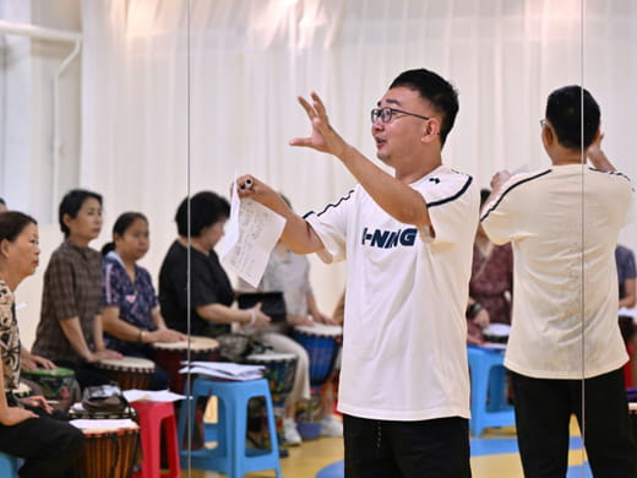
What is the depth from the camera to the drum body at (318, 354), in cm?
740.1
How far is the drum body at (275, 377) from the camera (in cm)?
733.7
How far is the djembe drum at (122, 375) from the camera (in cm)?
720.9
